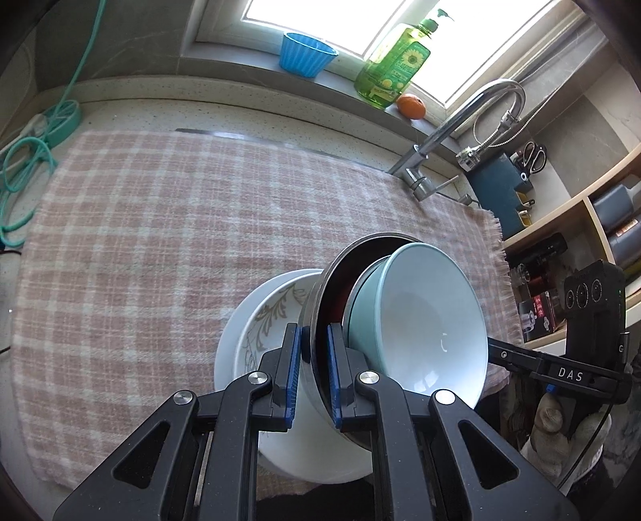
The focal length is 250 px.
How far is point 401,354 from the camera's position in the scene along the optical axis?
13.7cm

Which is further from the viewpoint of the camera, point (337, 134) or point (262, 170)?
point (337, 134)

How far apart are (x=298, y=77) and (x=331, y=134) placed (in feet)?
0.466

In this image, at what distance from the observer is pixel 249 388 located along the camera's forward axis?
0.237ft

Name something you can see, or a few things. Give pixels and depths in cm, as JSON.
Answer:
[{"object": "plate", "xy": [244, 340], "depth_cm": 15.7}, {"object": "steel bowl", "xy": [317, 320], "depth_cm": 12.7}, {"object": "white bowl", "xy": [425, 320], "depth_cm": 15.1}]

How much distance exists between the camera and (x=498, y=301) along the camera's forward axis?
46.3 centimetres

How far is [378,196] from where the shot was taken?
1.249ft

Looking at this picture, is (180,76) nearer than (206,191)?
No

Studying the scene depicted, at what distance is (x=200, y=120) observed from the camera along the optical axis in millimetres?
324

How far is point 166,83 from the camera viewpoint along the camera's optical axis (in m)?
0.281

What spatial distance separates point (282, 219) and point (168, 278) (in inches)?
5.56

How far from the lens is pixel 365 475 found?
0.145 meters

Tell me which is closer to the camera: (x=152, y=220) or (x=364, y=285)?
(x=364, y=285)

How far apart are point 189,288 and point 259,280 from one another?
0.069m

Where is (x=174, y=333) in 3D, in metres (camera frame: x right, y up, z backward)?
(-0.120, -0.056, -0.178)

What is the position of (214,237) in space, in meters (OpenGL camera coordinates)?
(-0.101, 0.029, -0.230)

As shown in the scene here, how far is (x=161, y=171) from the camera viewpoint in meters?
0.228

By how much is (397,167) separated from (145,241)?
0.422m
